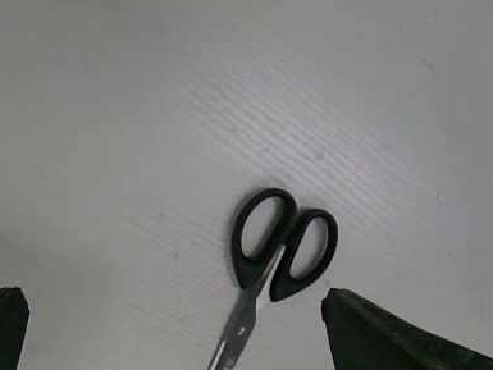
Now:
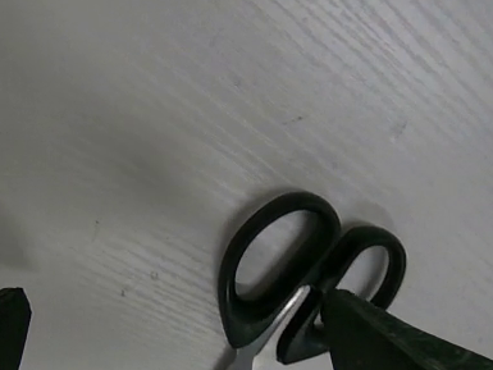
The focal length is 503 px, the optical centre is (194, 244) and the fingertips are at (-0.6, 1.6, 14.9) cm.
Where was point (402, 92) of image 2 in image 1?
[318, 134]
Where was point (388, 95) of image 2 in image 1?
[311, 135]
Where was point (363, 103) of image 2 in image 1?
[299, 140]
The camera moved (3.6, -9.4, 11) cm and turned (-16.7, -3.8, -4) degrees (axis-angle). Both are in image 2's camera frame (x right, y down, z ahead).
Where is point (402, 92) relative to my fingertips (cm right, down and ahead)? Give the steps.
Match in image 1: (318, 134)
Lens distortion: small
Corrected for the turn = (318, 134) rotated by (16.7, 3.8, 4) degrees = (385, -27)
Parallax in y = -27 - 92 = -119 px
Pixels from centre = -27 - 244 = -271 px
Depth = (focal length * move down - pixels from centre * move ahead) / parallax = (503 * (-9.4) - (-271) * 11) / (-119) = (-4728.2 - (-2981)) / (-119) = -1747.2 / (-119) = 14.7 cm
Right of the camera = (x - centre x) * depth / focal length = (402 - 194) * 14.7 / 503 = 6.1 cm
Down from the camera = (y - centre y) * depth / focal length = (92 - 244) * 14.7 / 503 = -4.4 cm
From the fingertips = (right, down, depth) - fingertips = (6.1, -4.4, 14.7) - (-0.6, 1.6, 14.9) = (6.7, -6.0, -0.2) cm
Between the fingers? no
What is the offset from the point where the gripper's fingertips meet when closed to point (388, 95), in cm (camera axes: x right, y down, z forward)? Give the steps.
Match in image 1: (311, 135)
Lens distortion: small
Corrected for the turn = (311, 135) rotated by (16.7, 3.8, 4) degrees = (377, -27)
Parallax in y = -27 - 95 = -122 px
Pixels from centre = -27 - 244 = -271 px
Depth = (focal length * move down - pixels from centre * move ahead) / parallax = (503 * (-9.4) - (-271) * 11) / (-122) = (-4728.2 - (-2981)) / (-122) = -1747.2 / (-122) = 14.3 cm
Right of the camera = (x - centre x) * depth / focal length = (388 - 194) * 14.3 / 503 = 5.5 cm
Down from the camera = (y - centre y) * depth / focal length = (95 - 244) * 14.3 / 503 = -4.2 cm
From the fingertips = (right, down, depth) - fingertips = (5.5, -4.2, 14.3) - (-0.6, 1.6, 14.9) = (6.1, -5.8, -0.6) cm
Between the fingers? no
